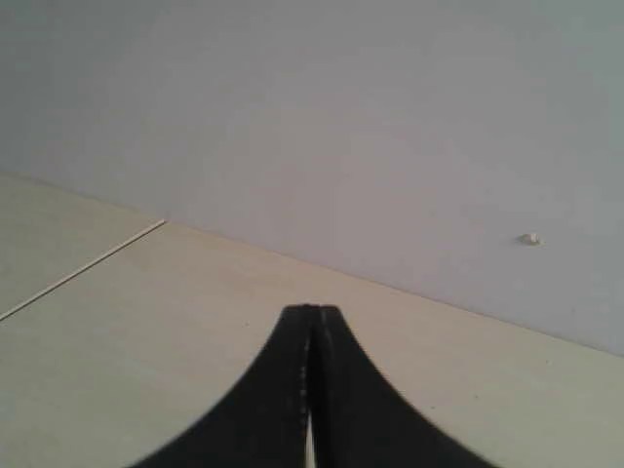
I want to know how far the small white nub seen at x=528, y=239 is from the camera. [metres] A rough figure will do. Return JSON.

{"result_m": 0.57}

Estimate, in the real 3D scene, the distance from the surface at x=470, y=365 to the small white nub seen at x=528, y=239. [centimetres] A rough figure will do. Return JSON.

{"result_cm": 16}

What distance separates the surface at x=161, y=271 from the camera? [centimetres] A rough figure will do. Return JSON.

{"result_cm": 61}

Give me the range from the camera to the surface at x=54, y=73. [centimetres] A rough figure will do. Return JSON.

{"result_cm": 68}

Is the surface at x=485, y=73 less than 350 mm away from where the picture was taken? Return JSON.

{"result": false}

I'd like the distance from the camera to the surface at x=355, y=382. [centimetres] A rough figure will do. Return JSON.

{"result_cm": 8}

